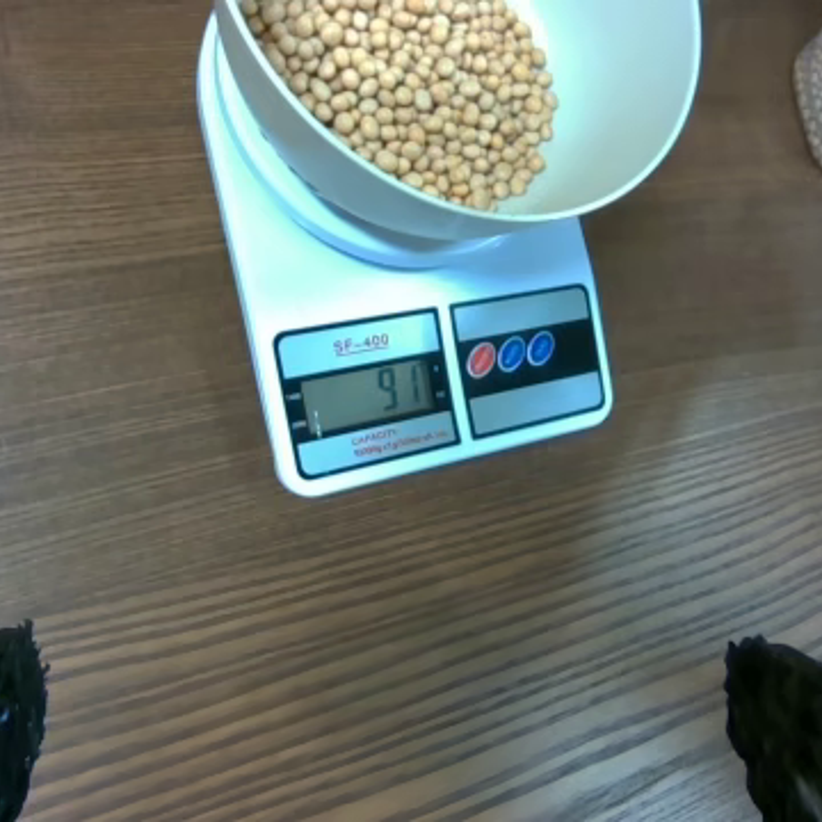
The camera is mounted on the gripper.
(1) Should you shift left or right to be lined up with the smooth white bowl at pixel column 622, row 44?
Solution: right
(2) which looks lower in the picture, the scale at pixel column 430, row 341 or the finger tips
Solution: the finger tips
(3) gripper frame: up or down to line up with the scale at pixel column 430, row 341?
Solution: down
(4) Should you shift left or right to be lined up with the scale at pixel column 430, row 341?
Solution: right
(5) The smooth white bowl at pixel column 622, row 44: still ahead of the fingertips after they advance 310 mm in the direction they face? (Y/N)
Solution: N
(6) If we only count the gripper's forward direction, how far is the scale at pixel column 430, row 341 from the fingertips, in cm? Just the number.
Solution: 20.5
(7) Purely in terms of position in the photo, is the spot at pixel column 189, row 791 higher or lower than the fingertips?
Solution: lower
